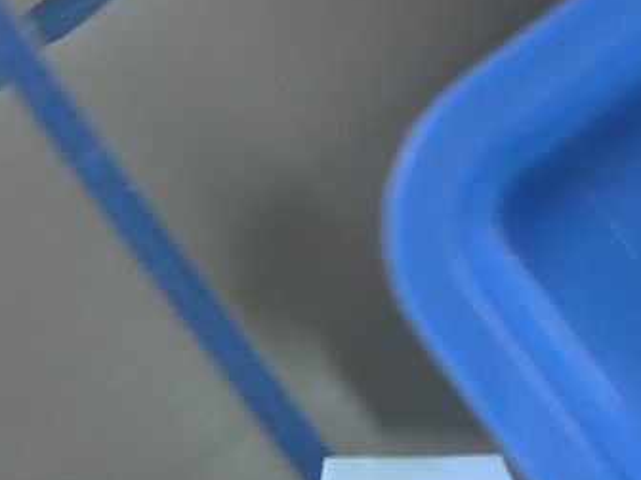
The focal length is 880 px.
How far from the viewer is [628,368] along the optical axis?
212 millimetres

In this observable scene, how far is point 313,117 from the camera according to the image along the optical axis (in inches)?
8.54

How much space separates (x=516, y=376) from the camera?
0.609ft

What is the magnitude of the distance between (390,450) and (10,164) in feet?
0.392

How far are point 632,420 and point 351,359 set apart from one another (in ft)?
0.229

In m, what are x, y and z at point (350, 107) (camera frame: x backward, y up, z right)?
(-0.216, 0.032, 0.007)

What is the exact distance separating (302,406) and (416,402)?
0.094ft

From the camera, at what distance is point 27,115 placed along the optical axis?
0.736ft

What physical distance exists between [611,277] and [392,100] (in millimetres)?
68

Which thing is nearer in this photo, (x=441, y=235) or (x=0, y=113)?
(x=441, y=235)

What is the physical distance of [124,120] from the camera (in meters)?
0.222

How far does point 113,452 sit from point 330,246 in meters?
0.077

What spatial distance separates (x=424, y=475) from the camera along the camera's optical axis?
15.4 centimetres

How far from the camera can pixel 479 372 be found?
0.610ft

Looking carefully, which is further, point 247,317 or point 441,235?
point 247,317

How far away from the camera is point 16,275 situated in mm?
228

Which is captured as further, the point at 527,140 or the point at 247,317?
the point at 247,317

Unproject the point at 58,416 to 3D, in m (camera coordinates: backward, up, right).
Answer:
(-0.230, -0.045, -0.067)

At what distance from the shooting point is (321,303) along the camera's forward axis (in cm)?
22.0

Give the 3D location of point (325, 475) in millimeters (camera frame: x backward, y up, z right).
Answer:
(-155, -41, 1)

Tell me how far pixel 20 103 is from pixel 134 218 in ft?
0.133
